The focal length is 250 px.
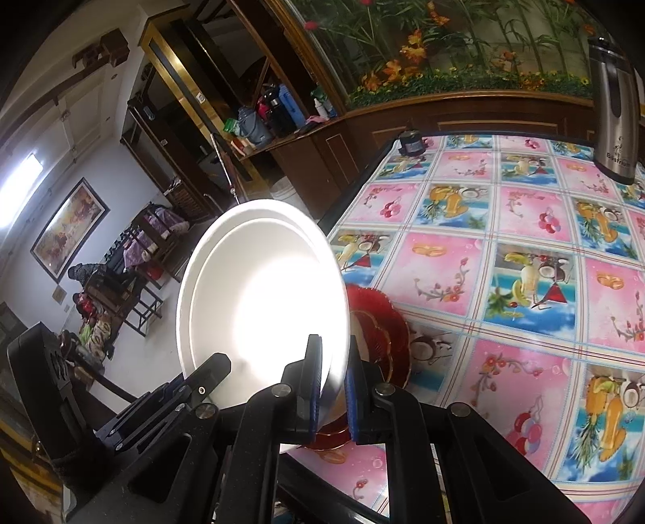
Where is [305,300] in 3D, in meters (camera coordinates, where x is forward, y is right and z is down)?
(0.163, -0.016, 0.015)

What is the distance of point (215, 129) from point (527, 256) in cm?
234.6

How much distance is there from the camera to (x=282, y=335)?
16.9 cm

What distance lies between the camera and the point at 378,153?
0.630m

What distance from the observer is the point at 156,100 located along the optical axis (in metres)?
2.341

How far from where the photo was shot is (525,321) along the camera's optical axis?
0.210m

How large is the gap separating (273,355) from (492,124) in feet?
4.441

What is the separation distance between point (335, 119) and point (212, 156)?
3.990 metres

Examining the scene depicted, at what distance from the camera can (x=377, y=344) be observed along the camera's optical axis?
0.846 ft

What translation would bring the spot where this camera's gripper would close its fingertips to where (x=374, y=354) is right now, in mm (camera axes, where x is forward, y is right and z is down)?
(125, 47, 46)

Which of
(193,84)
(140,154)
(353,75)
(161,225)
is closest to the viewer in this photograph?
(353,75)

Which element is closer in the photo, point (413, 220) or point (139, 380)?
point (413, 220)

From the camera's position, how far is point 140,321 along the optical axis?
2384 millimetres

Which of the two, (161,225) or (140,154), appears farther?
(140,154)

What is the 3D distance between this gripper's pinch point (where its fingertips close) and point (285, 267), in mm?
64

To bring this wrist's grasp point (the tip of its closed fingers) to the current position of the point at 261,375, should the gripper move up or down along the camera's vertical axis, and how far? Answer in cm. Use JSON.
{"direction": "down", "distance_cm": 3.5}

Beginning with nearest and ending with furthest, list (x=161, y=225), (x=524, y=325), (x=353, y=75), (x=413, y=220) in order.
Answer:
(x=524, y=325) → (x=413, y=220) → (x=353, y=75) → (x=161, y=225)

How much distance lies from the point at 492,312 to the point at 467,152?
0.413 meters

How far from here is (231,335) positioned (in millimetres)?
180

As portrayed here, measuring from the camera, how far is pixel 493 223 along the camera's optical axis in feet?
1.019

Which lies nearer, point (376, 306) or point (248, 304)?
point (248, 304)

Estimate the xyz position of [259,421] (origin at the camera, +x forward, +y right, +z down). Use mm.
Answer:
(62, -21, 42)

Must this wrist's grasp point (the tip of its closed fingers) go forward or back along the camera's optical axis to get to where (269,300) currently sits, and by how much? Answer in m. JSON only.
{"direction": "forward", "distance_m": 0.047}

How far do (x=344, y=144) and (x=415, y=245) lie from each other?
4.312 ft

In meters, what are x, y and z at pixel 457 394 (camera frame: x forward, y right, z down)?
(0.206, 0.128, 0.117)

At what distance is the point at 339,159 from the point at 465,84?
3.039ft

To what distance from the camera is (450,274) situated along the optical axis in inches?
11.76
